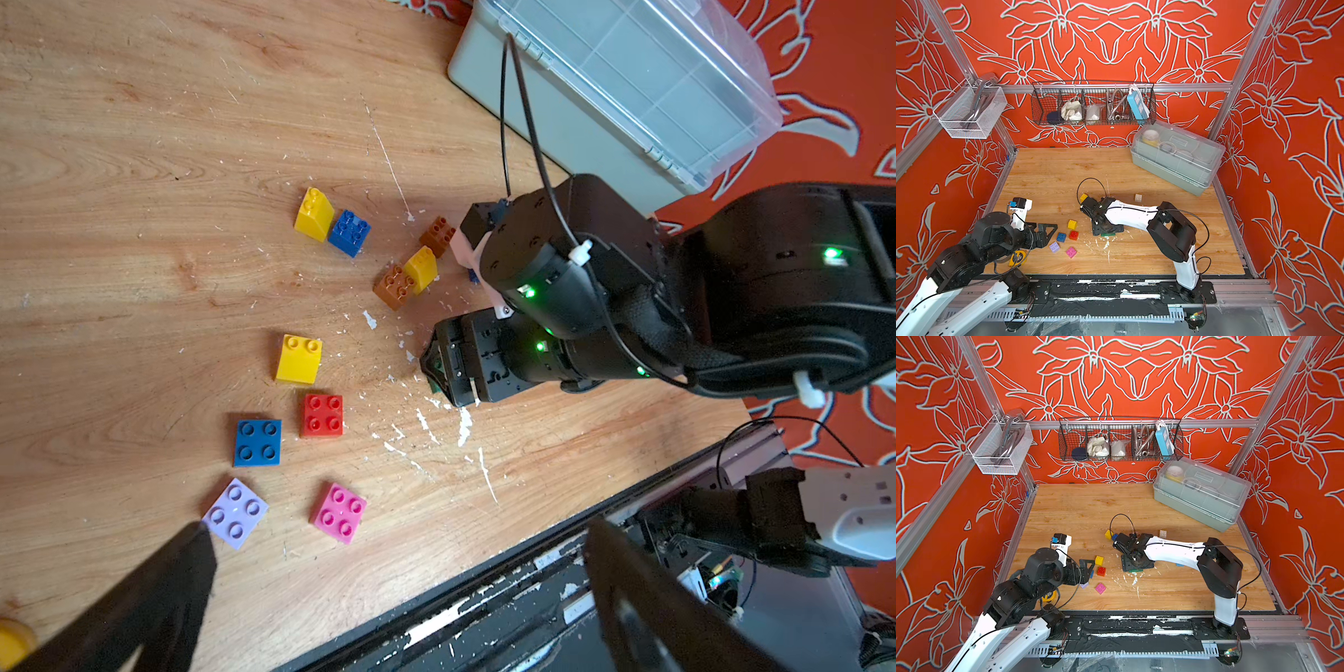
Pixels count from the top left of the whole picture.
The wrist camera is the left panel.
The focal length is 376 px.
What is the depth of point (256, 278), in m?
0.342
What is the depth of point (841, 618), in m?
0.514
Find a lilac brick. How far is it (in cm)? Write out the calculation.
Pixel: (236, 514)
Opposite edges: (217, 500), (254, 528)
Span in pixels = √((254 − 217)² + (528 − 500)²) = 46 px
Physical span ≈ 3.2 cm
Distance = focal length × physical span ÷ span in pixels = 376 × 3.2 ÷ 46 = 26.2 cm
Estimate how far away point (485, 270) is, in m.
0.230
